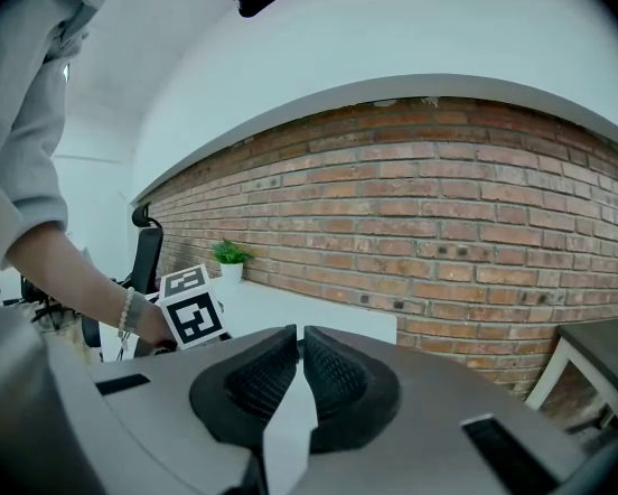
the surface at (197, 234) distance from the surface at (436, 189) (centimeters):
135.7
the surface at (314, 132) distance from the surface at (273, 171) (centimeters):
24.1
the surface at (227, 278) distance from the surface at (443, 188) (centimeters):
93.6
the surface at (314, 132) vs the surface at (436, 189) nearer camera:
surface at (436, 189)
